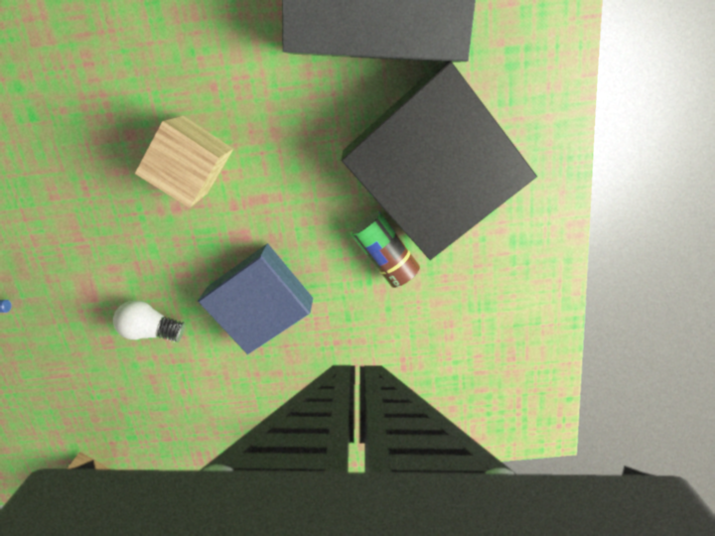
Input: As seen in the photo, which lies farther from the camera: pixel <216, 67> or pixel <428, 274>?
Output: pixel <428, 274>
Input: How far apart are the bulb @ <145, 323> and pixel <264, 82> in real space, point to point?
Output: 0.192 m
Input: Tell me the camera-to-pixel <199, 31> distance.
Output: 0.315 m
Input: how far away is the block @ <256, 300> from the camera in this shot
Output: 0.353 m
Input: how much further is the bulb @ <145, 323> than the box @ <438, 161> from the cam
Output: 0.063 m
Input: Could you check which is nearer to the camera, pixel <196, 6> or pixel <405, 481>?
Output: pixel <405, 481>
